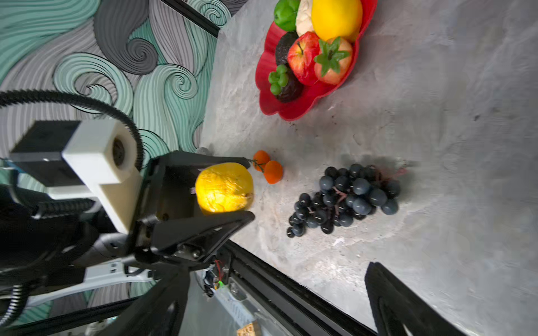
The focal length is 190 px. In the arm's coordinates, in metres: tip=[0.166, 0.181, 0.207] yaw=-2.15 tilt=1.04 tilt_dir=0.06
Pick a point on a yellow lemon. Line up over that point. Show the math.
Yellow lemon: at (225, 183)
Spot straight below the gripper: (393, 245)
Gap right in the image ≈ -0.068 m
Gap up in the image ≈ 0.055 m
Image right, in the arm's axes = (cos(yaw), sin(yaw)) = (cos(-2.15), sin(-2.15)) = (-0.547, -0.837)
Image up, in the arm's axes = (-sin(yaw), cos(yaw)) = (0.837, -0.547)
Move = gap right × image right + gap up × image up = -0.068 × (-0.547, -0.837) + 0.055 × (0.837, -0.547) = (0.083, 0.027) m
Goal = tip + move = (0.166, 0.181) + (0.083, 0.027) = (0.249, 0.208) m
Length of the move = √(0.083² + 0.027²) = 0.087 m
Lined up before moving (within 0.02 m)? 0.087 ≥ 0.02, so no
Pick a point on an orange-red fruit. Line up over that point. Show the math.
Orange-red fruit: at (273, 172)
Spot straight below the gripper: (393, 245)
Gap right in the image ≈ -0.177 m
Gap up in the image ≈ 0.116 m
Image right, in the arm's axes = (cos(yaw), sin(yaw)) = (cos(-2.15), sin(-2.15)) = (-0.547, -0.837)
Image up, in the arm's axes = (-sin(yaw), cos(yaw)) = (0.837, -0.547)
Move = gap right × image right + gap up × image up = -0.177 × (-0.547, -0.837) + 0.116 × (0.837, -0.547) = (0.194, 0.085) m
Goal = tip + move = (0.166, 0.181) + (0.194, 0.085) = (0.360, 0.266) m
Length of the move = √(0.194² + 0.085²) = 0.212 m
Lined up before moving (within 0.02 m)? 0.212 ≥ 0.02, so no
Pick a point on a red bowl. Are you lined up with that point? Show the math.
Red bowl: at (292, 110)
Spot straight below the gripper: (393, 245)
Gap right in the image ≈ -0.120 m
Gap up in the image ≈ 0.215 m
Image right, in the arm's axes = (cos(yaw), sin(yaw)) = (cos(-2.15), sin(-2.15)) = (-0.547, -0.837)
Image up, in the arm's axes = (-sin(yaw), cos(yaw)) = (0.837, -0.547)
Move = gap right × image right + gap up × image up = -0.120 × (-0.547, -0.837) + 0.215 × (0.837, -0.547) = (0.246, -0.017) m
Goal = tip + move = (0.166, 0.181) + (0.246, -0.017) = (0.412, 0.164) m
Length of the move = √(0.246² + (-0.017)²) = 0.247 m
Lined up (within 0.02 m)? 0.247 ≥ 0.02, so no
